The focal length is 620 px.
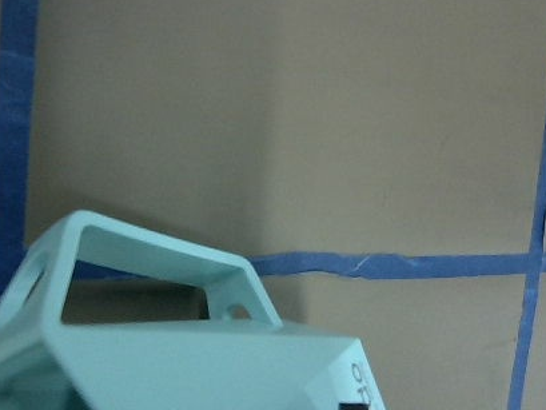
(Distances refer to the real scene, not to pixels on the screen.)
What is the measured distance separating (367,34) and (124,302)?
13.3cm

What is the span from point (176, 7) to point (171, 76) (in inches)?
0.85

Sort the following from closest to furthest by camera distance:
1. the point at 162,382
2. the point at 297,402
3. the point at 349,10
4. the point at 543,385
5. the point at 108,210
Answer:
1. the point at 162,382
2. the point at 297,402
3. the point at 108,210
4. the point at 349,10
5. the point at 543,385

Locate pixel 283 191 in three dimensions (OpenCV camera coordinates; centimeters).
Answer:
(0.4, -0.5, 22.6)

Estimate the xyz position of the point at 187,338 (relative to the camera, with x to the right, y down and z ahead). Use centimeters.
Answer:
(-2.0, 3.1, 14.4)

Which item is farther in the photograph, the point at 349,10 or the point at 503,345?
the point at 503,345

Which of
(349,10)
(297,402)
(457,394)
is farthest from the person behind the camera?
(457,394)

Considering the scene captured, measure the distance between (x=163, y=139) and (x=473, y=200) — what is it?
14.8cm

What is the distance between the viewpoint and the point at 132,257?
0.185 meters

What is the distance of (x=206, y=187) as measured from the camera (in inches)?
8.23

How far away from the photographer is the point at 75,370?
118 millimetres

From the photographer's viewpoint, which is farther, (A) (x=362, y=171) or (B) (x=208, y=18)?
(A) (x=362, y=171)

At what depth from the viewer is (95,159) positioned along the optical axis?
0.189 m

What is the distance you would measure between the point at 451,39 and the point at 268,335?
0.159 meters

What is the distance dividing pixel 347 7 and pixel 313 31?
0.059 ft

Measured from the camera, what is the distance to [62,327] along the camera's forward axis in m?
0.126

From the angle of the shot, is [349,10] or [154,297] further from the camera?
[349,10]

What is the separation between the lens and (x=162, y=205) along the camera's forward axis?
0.662 feet

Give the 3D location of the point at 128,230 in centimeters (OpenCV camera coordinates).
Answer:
(-4.1, 0.7, 17.6)

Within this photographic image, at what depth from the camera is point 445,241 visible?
0.272 m

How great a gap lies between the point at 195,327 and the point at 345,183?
0.094 meters

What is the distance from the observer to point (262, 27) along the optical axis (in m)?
0.213

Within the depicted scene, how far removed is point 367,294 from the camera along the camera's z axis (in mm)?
252
